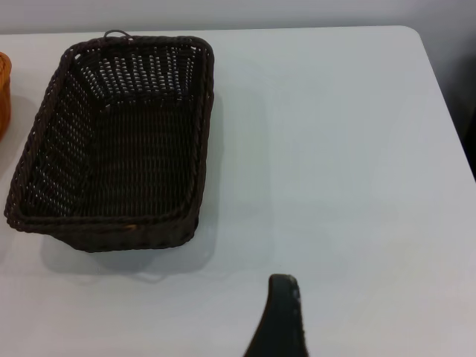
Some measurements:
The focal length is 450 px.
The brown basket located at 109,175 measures 19.8 cm across.
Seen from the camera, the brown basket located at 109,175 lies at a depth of 57.7 cm.
